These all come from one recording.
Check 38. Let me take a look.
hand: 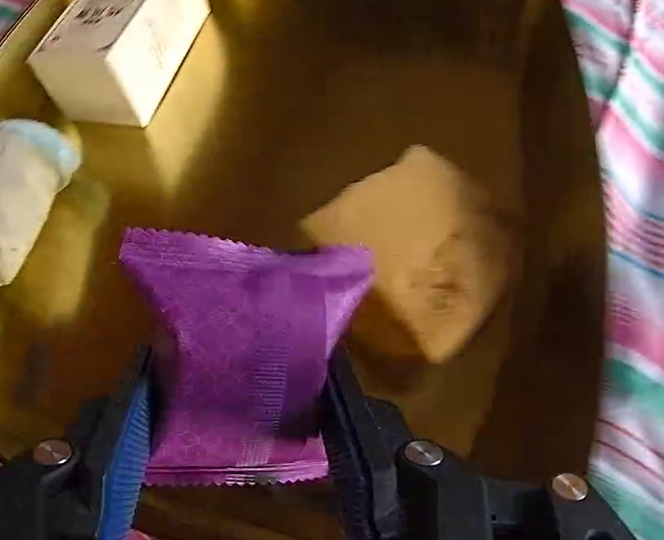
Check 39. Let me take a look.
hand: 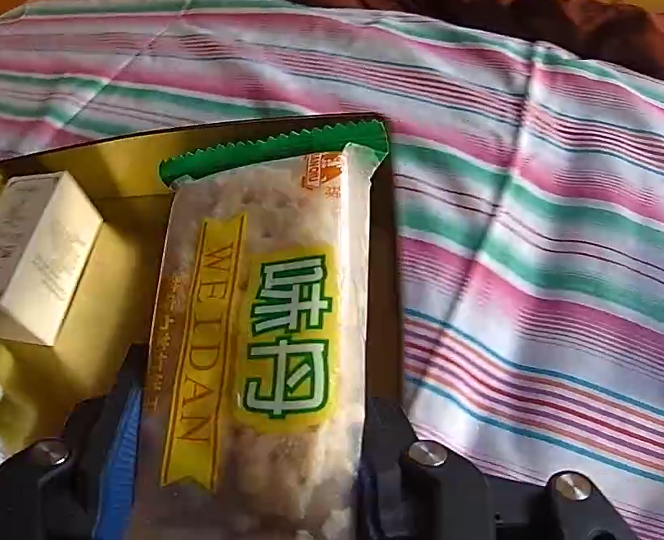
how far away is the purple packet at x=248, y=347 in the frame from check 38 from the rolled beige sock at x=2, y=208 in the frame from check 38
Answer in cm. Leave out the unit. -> 14.3
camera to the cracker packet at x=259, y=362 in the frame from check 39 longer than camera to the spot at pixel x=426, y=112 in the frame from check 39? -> nope
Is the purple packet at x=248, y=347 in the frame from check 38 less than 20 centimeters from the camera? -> yep
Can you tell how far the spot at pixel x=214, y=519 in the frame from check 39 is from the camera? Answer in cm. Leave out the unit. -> 8.2
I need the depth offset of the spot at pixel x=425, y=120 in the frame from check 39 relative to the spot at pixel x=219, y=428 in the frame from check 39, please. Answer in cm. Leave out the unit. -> 22.6
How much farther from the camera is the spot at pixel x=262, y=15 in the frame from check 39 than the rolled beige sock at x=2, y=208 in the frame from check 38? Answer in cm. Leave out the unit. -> 24.3
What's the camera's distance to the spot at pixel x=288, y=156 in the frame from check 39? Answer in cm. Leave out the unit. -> 11.7
